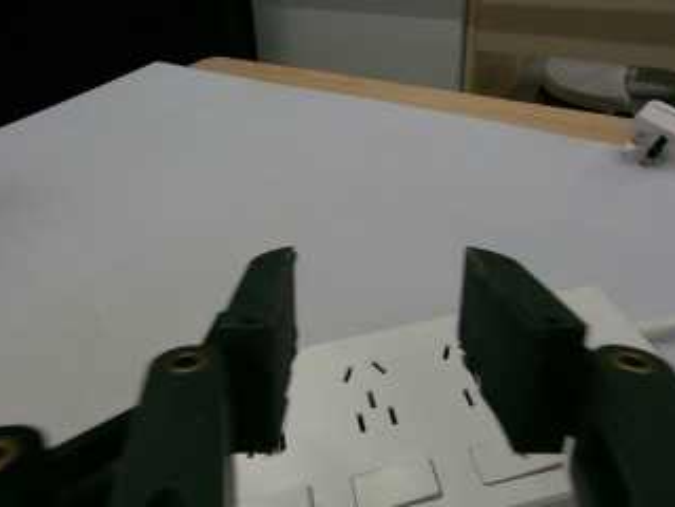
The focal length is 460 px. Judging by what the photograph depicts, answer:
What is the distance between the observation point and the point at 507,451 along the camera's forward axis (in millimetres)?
163

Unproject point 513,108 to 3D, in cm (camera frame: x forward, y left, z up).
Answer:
(44.9, -17.3, 14.2)

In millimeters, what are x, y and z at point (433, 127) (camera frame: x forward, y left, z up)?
(410, -86, 113)

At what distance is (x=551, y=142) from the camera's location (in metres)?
0.371

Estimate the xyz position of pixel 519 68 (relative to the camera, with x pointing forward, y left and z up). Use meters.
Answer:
(1.804, -0.722, 0.731)

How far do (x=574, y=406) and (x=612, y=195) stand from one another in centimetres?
28.7

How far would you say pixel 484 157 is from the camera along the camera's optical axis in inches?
14.32

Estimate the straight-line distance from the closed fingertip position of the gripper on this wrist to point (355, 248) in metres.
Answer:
0.183

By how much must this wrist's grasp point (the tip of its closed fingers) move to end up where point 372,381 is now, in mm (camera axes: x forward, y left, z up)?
(79, -5, -47)

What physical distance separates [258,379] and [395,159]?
32.3 centimetres

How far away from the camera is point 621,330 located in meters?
0.197

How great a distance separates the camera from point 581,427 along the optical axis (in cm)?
7.0

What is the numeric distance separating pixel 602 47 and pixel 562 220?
121.2cm

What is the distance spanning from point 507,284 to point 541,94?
1.970 m

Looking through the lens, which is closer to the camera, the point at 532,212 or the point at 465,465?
the point at 465,465

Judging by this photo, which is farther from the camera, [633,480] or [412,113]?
[412,113]

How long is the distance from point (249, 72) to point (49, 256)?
38.8 cm

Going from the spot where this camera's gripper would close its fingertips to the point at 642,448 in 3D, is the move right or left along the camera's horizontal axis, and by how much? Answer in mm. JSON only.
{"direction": "right", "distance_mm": 27}

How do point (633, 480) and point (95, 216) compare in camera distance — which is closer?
point (633, 480)

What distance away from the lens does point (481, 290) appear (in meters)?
0.089

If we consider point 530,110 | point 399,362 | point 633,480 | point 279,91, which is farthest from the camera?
point 279,91

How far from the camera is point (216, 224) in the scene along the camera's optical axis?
0.332m

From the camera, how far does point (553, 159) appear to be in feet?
1.151

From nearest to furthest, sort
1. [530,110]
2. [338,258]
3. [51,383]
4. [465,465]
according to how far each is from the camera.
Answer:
[465,465] → [51,383] → [338,258] → [530,110]

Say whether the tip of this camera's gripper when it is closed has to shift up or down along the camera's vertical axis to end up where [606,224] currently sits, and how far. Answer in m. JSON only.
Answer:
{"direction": "up", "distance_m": 0.024}

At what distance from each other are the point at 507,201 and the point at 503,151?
7.2 centimetres

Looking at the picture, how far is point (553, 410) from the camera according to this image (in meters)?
0.075
